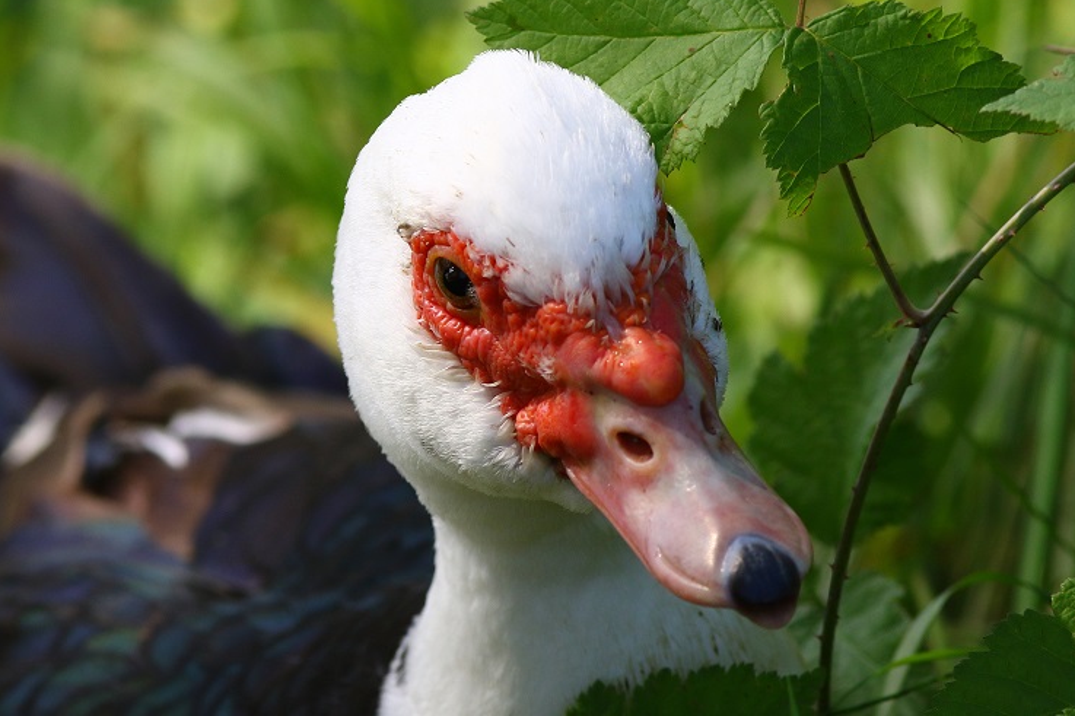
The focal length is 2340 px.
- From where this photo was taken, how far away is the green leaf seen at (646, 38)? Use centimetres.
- The camera sees the green leaf seen at (646, 38) at a depth of 42.8 cm.
